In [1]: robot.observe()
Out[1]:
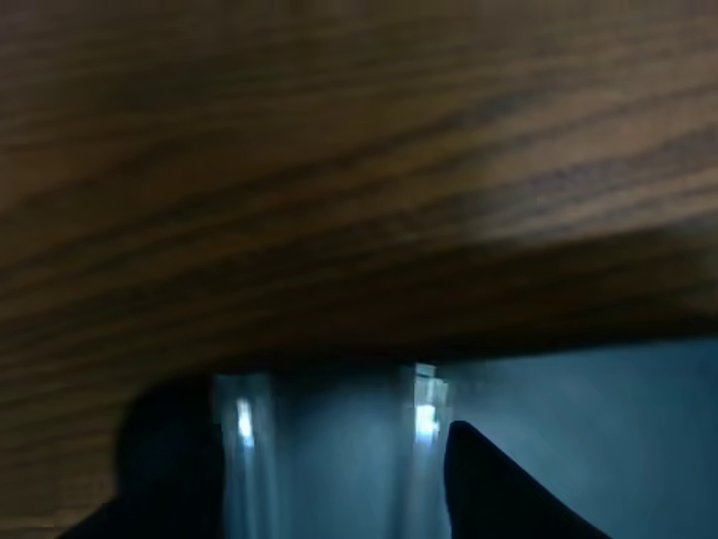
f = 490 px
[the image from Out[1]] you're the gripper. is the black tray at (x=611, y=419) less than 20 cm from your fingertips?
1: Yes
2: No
1: Yes
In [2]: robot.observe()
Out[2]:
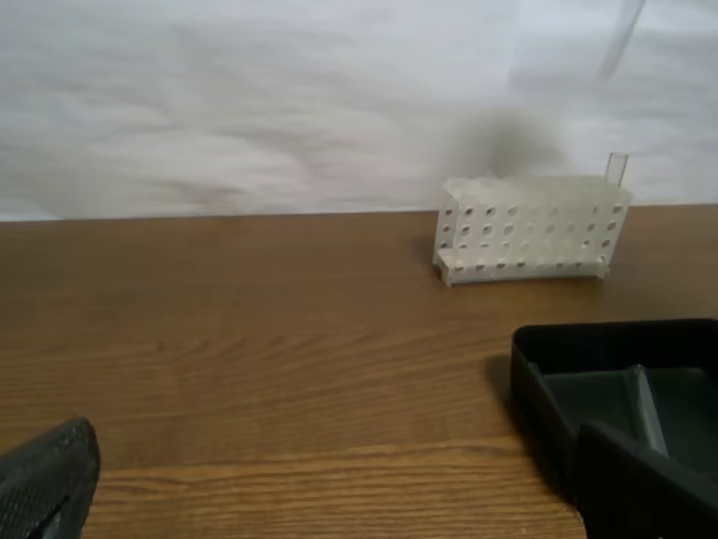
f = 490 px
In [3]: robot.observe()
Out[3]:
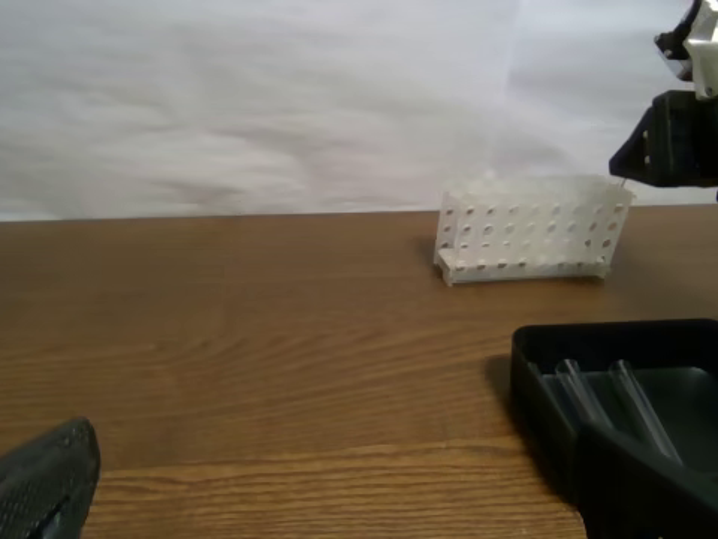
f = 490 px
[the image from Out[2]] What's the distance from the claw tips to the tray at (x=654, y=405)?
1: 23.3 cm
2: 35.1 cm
2: 35.1 cm
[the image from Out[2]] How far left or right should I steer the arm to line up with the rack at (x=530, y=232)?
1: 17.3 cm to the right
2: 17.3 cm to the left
1: 17.3 cm to the right
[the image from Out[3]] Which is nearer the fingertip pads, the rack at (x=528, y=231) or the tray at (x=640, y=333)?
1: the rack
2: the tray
2: the tray
